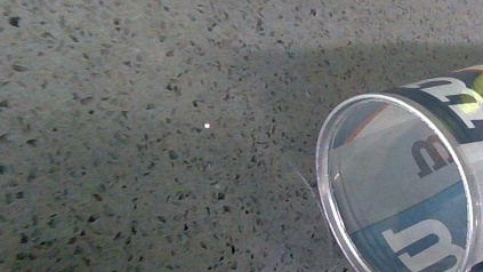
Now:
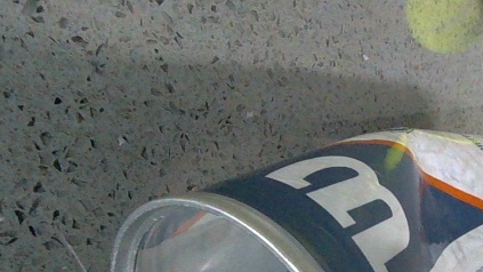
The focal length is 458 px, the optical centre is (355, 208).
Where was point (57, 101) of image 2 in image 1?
[275, 74]
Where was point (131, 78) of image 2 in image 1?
[307, 58]
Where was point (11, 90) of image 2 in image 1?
[256, 71]
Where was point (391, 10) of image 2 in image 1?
out of view
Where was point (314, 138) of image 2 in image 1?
hidden
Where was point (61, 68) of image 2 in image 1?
[274, 57]
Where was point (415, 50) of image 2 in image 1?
out of view
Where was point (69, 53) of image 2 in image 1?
[277, 49]
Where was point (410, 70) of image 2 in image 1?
out of view
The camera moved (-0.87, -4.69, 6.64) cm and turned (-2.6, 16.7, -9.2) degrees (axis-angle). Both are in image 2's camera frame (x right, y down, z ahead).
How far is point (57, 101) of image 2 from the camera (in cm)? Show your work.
In image 1: (275, 74)
Lens distortion: small
With the camera's turn undone = (275, 74) rotated by (2.6, -16.7, 9.2) degrees = (152, 13)
Disparity in x = 152 - 57 = 95 px
Pixels from centre = 152 - 355 = -203 px
Depth = (focal length * move right - pixels from centre * move ahead) / disparity = (458 * (-0.87) - (-203) * 6.64) / 95 = (-398.46 - (-1347.92)) / 95 = 949.46 / 95 = 10.0 cm
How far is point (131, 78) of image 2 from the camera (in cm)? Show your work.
In image 1: (307, 58)
Lens distortion: small
With the camera's turn undone = (307, 58) rotated by (2.6, -16.7, 9.2) degrees = (192, 6)
Disparity in y = 6 - 78 = -72 px
Pixels from centre = 6 - 208 = -202 px
Depth = (focal length * move down - pixels from centre * move ahead) / disparity = (458 * (-4.69) - (-202) * 6.64) / (-72) = (-2148.02 - (-1341.28)) / (-72) = -806.74 / (-72) = 11.2 cm
